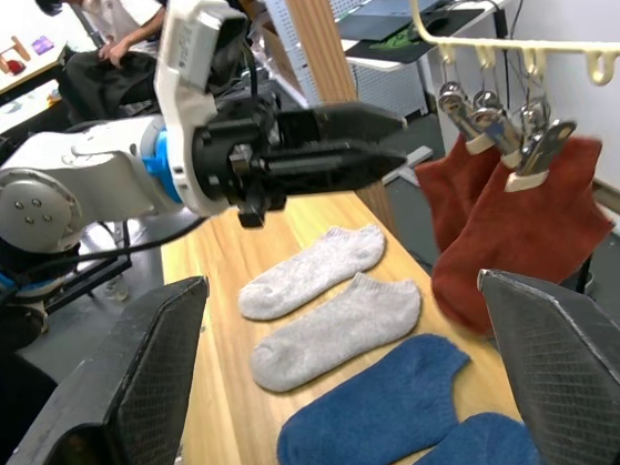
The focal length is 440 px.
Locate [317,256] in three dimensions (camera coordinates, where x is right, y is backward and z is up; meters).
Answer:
(0.009, -0.520, -0.031)

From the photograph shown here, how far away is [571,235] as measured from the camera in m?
0.311

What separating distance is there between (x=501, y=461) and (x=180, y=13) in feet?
1.119

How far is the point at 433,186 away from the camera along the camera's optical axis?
0.343m

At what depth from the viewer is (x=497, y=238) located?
317mm

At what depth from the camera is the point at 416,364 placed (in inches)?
14.65

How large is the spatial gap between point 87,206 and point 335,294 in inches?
10.90

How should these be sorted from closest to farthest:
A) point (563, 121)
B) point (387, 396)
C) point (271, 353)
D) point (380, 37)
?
1. point (563, 121)
2. point (387, 396)
3. point (271, 353)
4. point (380, 37)

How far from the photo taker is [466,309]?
0.361 metres

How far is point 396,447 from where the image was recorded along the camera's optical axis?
32.8 cm

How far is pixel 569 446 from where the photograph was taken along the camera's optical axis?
0.071 m

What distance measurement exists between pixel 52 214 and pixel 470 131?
261 millimetres

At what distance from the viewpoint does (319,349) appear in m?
0.418

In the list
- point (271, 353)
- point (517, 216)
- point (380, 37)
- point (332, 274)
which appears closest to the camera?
point (517, 216)

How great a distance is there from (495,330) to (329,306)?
35.9 centimetres

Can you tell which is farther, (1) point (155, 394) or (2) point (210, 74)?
(2) point (210, 74)

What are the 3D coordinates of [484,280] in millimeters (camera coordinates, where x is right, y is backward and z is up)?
(43, -107, -12)

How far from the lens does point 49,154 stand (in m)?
0.249

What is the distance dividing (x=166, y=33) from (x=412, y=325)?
0.313 m

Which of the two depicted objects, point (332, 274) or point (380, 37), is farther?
point (380, 37)

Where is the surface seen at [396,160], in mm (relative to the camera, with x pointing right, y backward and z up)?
(43, -215, 35)

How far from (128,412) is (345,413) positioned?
330 mm
